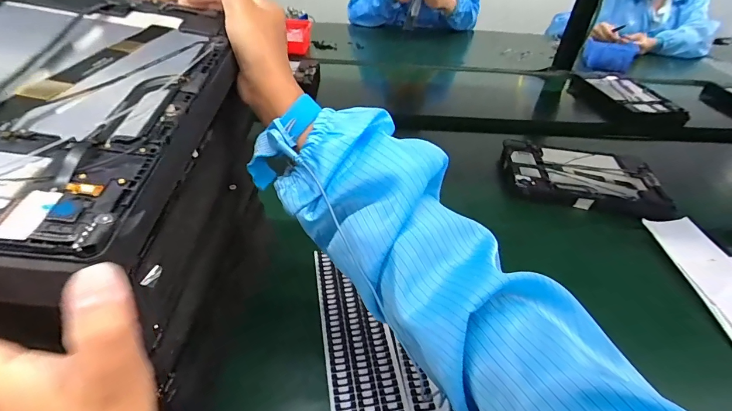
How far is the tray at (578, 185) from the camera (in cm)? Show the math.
Endpoints: (500, 173), (671, 199)
True span ≈ 29.6 cm
Span in pixels = √((671 − 500)² + (199 − 173)²) = 173 px
Focal length ≈ 370 px
Depth = focal length × true span ÷ span in pixels = 370 × 29.6 ÷ 173 = 63.3 cm
